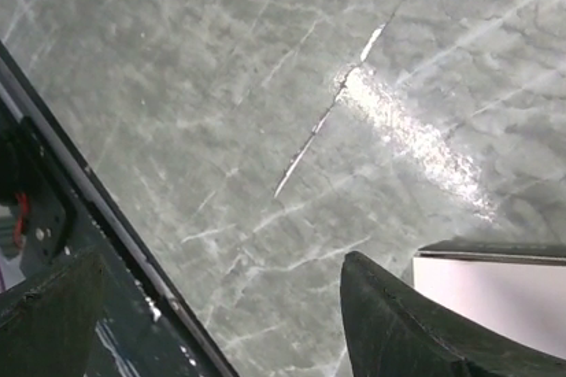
- the box @ 525,294 distance to camera: 7 inches.
- the box @ 525,294 lateral side: Right.
